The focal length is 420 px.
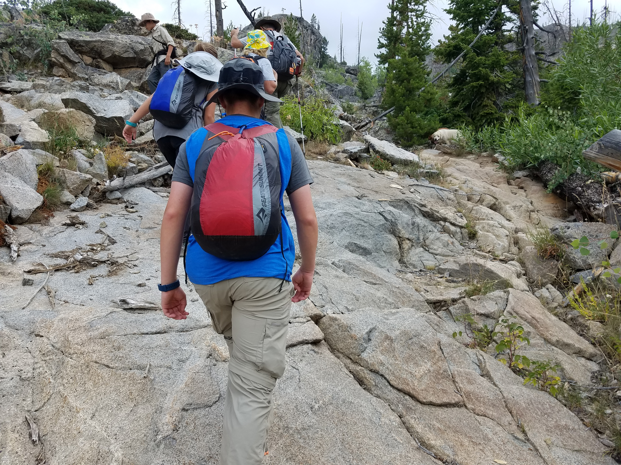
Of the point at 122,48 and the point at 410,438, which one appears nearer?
the point at 410,438

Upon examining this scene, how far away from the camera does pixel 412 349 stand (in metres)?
3.21

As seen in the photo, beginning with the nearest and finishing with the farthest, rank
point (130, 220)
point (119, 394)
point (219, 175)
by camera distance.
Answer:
1. point (219, 175)
2. point (119, 394)
3. point (130, 220)

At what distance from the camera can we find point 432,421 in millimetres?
2678

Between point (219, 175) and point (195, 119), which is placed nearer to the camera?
point (219, 175)

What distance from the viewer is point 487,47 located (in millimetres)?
15312

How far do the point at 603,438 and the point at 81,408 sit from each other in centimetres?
338

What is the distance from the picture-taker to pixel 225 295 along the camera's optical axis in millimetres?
1791

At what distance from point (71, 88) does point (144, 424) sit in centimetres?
1135

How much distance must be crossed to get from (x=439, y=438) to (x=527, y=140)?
9.39 meters

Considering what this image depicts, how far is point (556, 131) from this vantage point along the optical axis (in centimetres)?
981

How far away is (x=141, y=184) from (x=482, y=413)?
6141 mm

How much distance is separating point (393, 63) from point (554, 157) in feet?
24.7

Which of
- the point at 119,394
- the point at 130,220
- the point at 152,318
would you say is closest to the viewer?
the point at 119,394

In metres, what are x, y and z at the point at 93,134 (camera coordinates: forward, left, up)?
(8.13, 4.19, 1.89)

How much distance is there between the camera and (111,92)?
11875 mm

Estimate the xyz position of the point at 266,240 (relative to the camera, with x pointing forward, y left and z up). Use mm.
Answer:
(1698, 175, -33)

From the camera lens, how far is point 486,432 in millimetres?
2658

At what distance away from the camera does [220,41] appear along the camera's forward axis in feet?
62.8

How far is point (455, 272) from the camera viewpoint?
19.2 feet

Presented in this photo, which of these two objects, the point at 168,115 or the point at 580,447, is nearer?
the point at 580,447

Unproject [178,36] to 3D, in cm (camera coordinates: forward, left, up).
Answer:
(1922, 602, 895)

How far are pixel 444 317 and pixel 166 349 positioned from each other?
293 cm
